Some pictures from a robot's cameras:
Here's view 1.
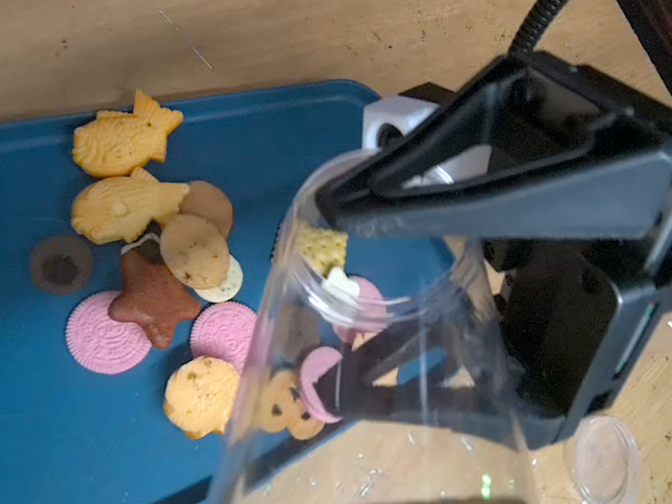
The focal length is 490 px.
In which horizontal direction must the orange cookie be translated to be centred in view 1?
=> Right.
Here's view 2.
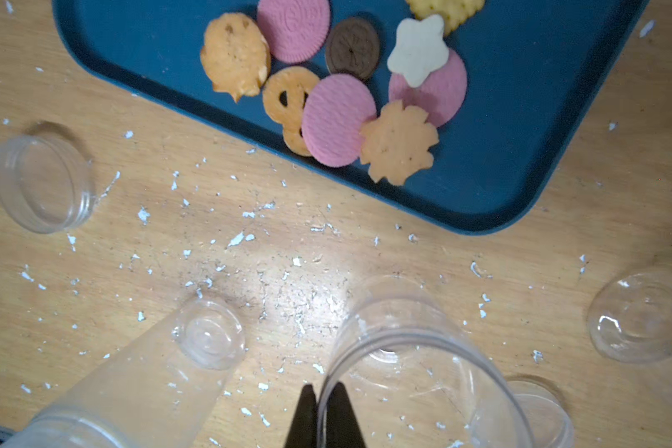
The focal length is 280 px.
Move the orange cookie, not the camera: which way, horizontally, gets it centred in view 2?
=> Right.
